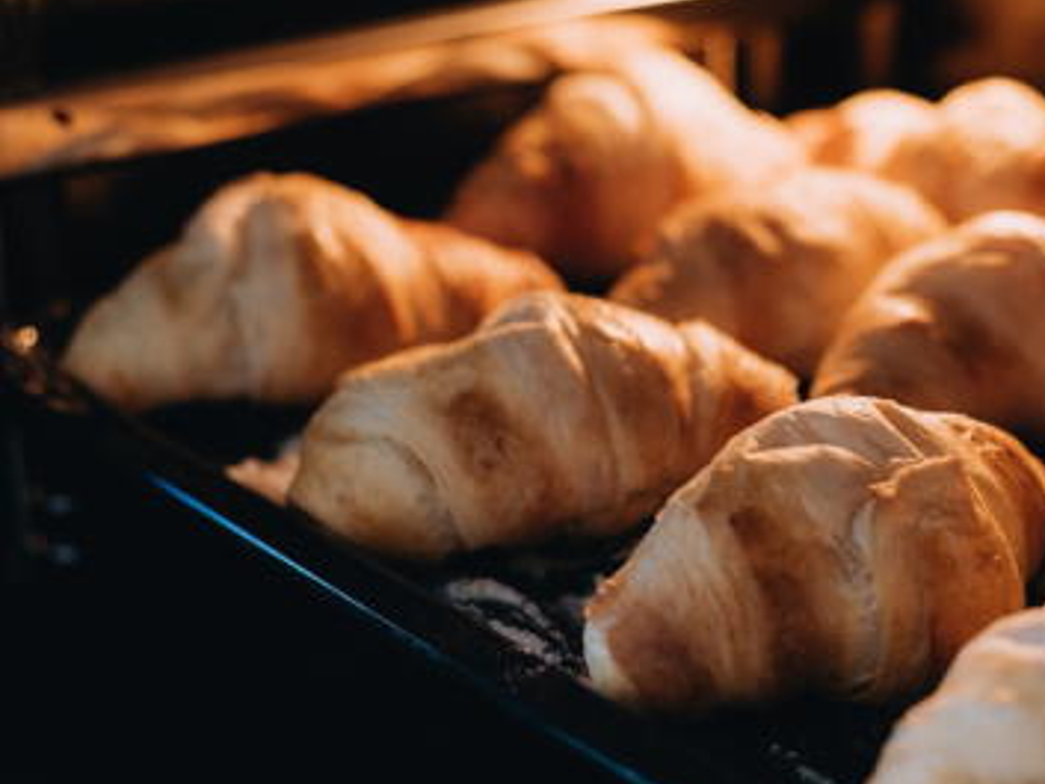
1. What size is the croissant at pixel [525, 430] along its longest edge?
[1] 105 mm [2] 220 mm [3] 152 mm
1
